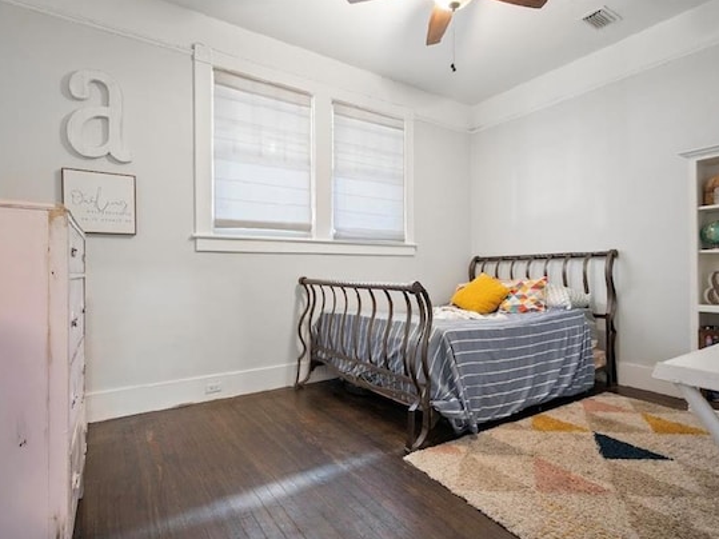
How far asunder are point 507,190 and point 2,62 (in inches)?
150

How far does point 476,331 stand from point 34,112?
106 inches

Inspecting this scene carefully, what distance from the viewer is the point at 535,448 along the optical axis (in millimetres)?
1832

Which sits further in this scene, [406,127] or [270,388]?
[406,127]

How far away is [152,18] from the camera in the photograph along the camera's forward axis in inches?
92.8

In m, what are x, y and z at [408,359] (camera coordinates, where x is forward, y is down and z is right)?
(1.93, 0.46, 0.25)

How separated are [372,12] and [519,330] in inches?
88.8

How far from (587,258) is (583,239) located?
18cm

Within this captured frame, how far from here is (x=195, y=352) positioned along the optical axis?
248cm

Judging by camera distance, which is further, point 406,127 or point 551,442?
point 406,127

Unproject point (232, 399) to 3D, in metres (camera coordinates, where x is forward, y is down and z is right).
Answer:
(2.53, 0.88, -0.86)

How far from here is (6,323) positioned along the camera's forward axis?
2.80 feet

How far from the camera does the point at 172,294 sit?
2.41m

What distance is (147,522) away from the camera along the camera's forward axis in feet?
4.25

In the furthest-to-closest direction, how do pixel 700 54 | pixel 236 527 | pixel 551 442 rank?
pixel 700 54
pixel 551 442
pixel 236 527

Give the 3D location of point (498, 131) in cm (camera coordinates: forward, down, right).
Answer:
(382, -138, 139)

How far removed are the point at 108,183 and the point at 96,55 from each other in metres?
0.76

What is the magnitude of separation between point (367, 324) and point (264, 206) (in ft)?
3.95

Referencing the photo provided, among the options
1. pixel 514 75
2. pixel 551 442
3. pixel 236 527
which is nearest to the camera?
pixel 236 527

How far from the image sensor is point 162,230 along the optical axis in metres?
2.38

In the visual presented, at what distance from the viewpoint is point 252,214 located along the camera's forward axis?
9.02ft

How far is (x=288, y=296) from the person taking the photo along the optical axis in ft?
9.39

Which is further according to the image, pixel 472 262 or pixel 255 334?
pixel 472 262
